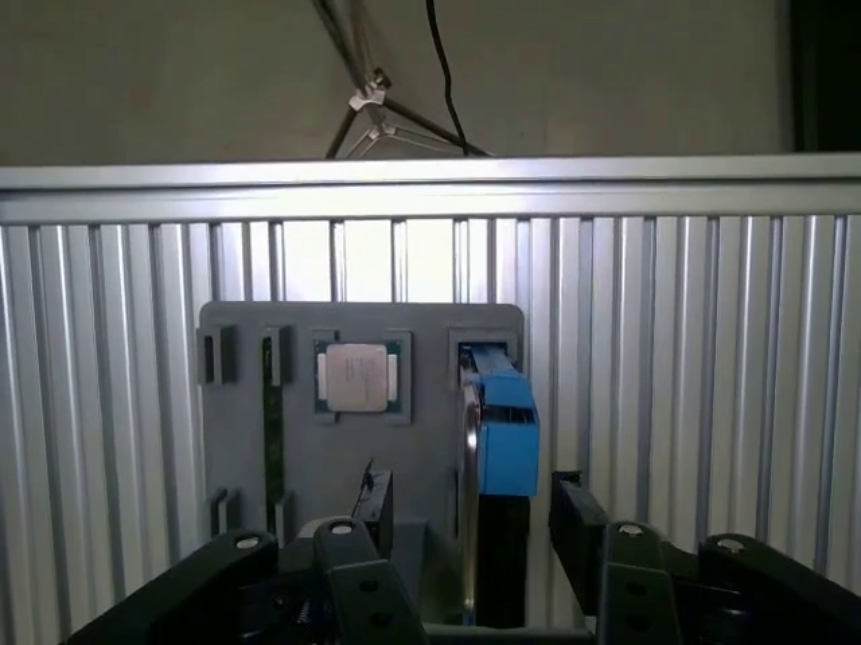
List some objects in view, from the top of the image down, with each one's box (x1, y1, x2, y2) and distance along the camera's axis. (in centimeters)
- gray plastic tray: [198, 302, 523, 594]; 32.6 cm
- blue and black device: [461, 344, 539, 497]; 18.8 cm

